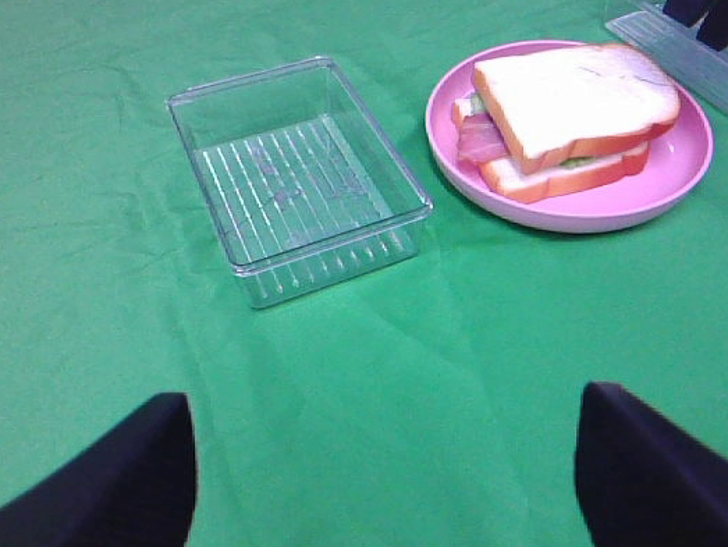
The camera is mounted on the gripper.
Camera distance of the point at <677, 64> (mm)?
Depth: 599 millimetres.
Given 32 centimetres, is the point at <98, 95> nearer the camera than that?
no
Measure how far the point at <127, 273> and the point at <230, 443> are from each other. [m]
Roughly 0.152 metres in a straight line.
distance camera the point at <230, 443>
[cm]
It's 38.9 centimetres away.
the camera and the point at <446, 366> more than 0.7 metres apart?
no
